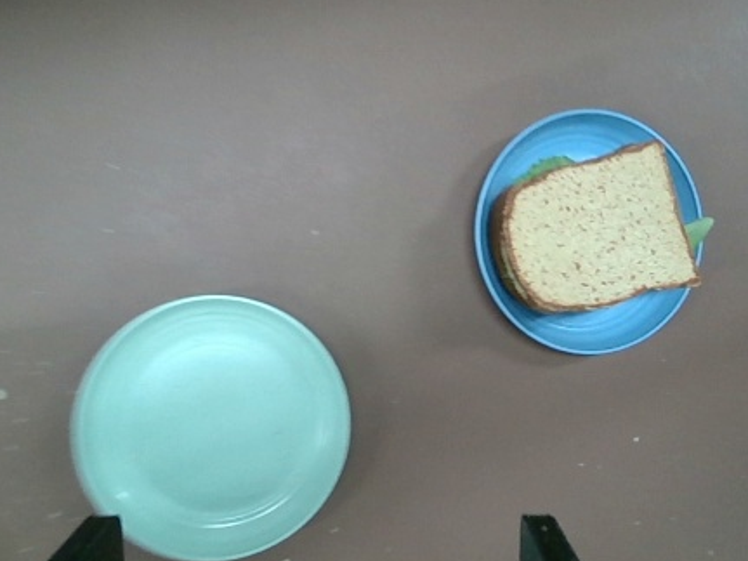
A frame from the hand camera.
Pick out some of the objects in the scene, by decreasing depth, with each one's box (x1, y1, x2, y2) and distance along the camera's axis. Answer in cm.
- blue plate: [474, 109, 701, 354], 56.1 cm
- sandwich: [489, 141, 712, 313], 50.2 cm

